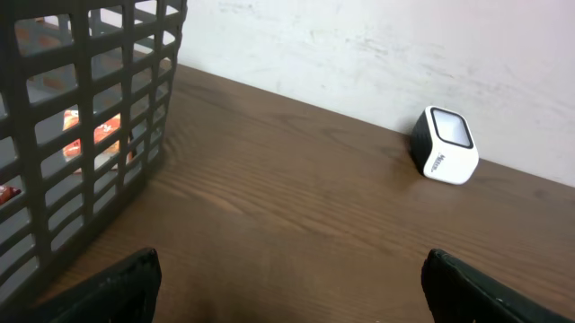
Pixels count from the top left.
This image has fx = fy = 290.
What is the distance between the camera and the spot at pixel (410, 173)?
About 19.7 in
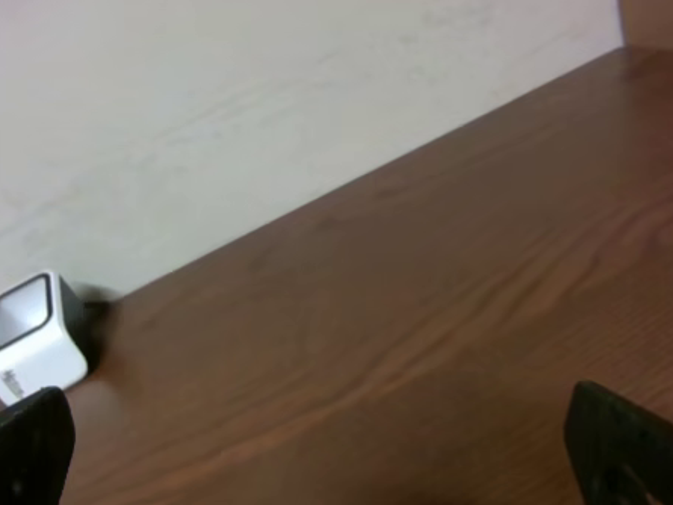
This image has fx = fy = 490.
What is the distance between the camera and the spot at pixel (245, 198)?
About 23.1 in
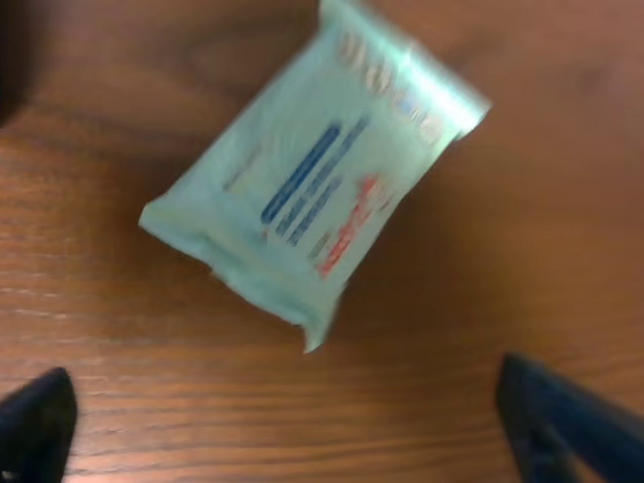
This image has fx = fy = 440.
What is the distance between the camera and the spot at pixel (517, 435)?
About 3.8 in
